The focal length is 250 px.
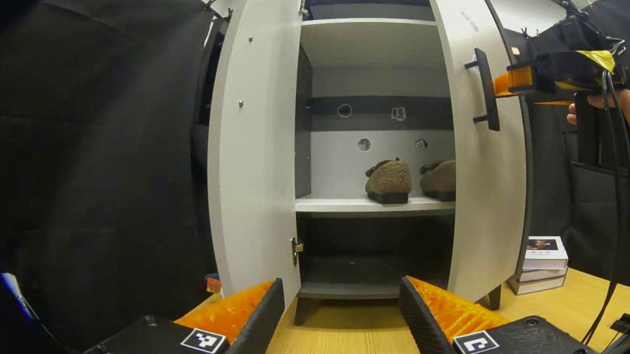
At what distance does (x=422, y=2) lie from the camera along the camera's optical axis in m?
0.480

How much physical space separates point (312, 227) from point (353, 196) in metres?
0.156

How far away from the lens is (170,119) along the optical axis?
2.614ft

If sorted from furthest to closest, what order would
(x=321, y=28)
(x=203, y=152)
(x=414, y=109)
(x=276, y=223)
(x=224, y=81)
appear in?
(x=203, y=152) > (x=414, y=109) > (x=321, y=28) > (x=276, y=223) > (x=224, y=81)

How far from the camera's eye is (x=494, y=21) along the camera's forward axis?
0.325m

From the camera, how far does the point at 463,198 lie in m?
0.237

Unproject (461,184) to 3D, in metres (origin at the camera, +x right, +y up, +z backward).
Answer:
(0.161, -0.010, -0.239)

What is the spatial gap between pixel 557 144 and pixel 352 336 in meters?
1.242

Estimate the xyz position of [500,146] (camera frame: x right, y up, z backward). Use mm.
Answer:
(262, 50, -279)

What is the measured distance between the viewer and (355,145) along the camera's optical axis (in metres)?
0.702

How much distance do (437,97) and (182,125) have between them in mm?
907

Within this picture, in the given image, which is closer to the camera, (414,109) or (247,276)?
(247,276)

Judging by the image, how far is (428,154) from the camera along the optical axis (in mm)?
660

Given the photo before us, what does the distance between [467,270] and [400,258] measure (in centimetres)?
39.1

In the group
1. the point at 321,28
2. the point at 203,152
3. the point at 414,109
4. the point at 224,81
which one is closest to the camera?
the point at 224,81

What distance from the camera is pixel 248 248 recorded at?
0.271 m

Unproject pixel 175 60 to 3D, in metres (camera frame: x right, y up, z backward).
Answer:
(-0.591, 0.524, -0.788)

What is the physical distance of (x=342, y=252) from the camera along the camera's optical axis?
0.689 metres

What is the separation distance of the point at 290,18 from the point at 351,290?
2.094ft

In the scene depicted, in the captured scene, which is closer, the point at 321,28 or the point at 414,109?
the point at 321,28

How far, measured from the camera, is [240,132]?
26.1 cm

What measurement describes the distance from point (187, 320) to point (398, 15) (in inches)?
33.01

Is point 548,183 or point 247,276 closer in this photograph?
point 247,276
